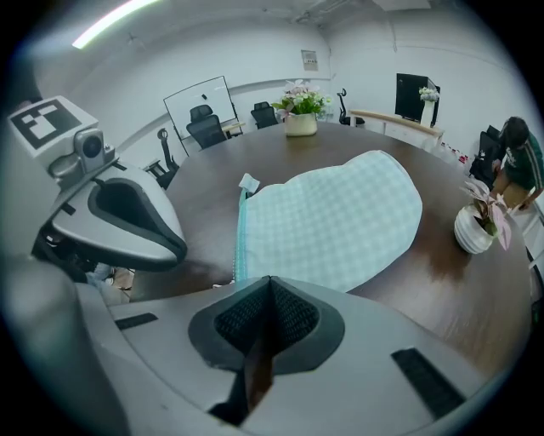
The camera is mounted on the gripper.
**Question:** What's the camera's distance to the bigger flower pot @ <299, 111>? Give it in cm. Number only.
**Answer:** 38.2

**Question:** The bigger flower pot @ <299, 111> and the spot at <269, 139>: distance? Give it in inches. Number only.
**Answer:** 6.1

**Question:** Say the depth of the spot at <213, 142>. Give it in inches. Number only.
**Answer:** 68.1

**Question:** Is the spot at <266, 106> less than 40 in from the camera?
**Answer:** no

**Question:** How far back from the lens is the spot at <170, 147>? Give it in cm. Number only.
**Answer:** 207.9

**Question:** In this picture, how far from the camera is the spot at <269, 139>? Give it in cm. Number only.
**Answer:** 47.6

